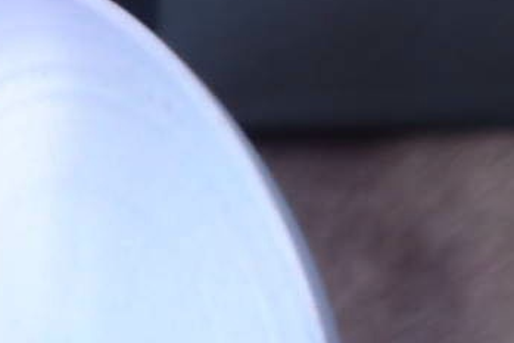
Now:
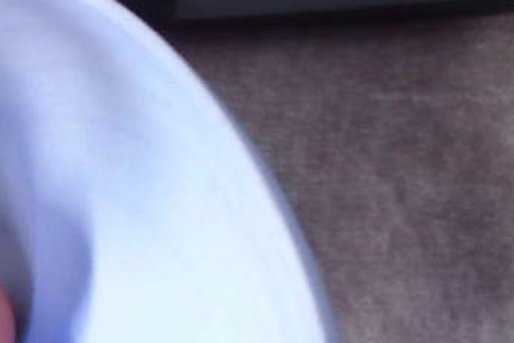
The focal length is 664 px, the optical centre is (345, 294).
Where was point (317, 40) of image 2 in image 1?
[272, 146]
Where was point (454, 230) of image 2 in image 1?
[391, 310]
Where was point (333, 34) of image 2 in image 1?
[287, 142]
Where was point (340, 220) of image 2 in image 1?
hidden
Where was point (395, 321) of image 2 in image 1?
out of view
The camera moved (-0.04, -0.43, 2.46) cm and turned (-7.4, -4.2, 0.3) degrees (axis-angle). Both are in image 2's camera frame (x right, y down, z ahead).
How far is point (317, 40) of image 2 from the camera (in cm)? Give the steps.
Same point in image 1: (272, 146)
Lens distortion: small
Without the rotation = (272, 146) rotated by (7.4, 4.2, -0.3) degrees = (318, 54)
Parallax in y = 54 - 40 = 14 px
Pixels from centre = 54 - 294 = -240 px
Depth = (focal length * move down - pixels from centre * move ahead) / parallax = (664 * (-0.43) - (-240) * 2.46) / 14 = (-285.52 - (-590.4)) / 14 = 304.88 / 14 = 21.8 cm
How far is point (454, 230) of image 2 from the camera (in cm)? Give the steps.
Same point in image 1: (391, 310)
Lens distortion: small
Without the rotation = (391, 310) rotated by (7.4, 4.2, -0.3) degrees = (441, 223)
Parallax in x = 441 - 454 = -13 px
Pixels from centre = 441 - 345 = 96 px
Depth = (focal length * move right - pixels from centre * move ahead) / parallax = (664 * (-0.04) - 96 * 2.46) / (-13) = (-26.56 - 236.16) / (-13) = -262.72 / (-13) = 20.2 cm
